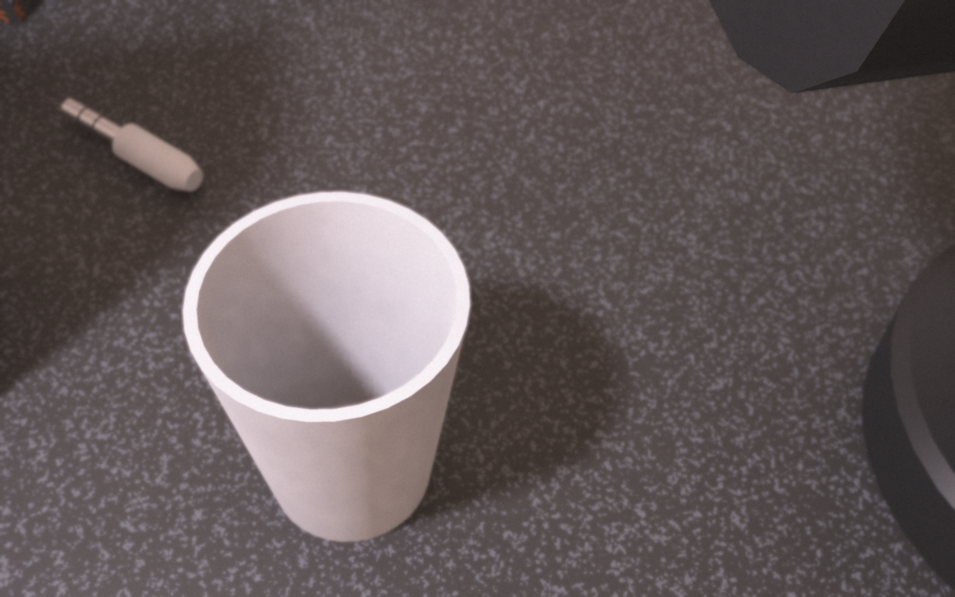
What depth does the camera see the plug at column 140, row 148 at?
0.381 m
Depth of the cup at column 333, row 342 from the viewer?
0.311 m
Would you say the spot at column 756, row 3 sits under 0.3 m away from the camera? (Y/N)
Y
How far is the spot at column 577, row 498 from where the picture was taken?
0.319 m
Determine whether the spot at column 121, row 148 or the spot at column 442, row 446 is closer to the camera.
the spot at column 442, row 446
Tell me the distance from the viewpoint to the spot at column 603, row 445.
0.329 m
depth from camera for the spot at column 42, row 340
0.346 m
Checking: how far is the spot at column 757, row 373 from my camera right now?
0.346 m
